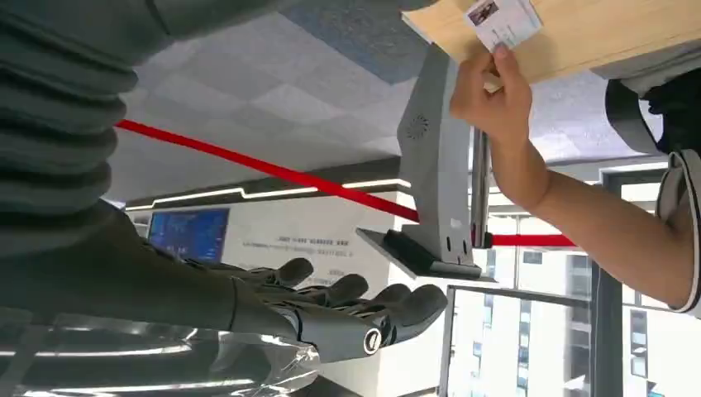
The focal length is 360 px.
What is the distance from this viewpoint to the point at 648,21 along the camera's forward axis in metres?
0.377

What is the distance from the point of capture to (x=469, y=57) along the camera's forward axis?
0.476 meters

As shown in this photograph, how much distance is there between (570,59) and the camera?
1.480ft

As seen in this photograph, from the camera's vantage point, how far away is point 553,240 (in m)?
1.355

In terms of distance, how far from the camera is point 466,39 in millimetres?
443

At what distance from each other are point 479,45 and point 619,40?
0.505 ft

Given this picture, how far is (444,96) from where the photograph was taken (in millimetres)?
1311

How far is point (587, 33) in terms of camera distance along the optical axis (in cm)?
40.3

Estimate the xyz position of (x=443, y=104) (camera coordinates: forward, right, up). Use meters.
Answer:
(1.309, 0.339, 0.354)

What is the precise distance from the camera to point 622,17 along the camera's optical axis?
37.6 cm

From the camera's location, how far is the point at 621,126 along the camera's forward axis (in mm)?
748

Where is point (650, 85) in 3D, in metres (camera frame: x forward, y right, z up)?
(0.675, 0.572, 0.220)

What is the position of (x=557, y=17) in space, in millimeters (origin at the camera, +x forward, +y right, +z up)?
(388, 226, 201)
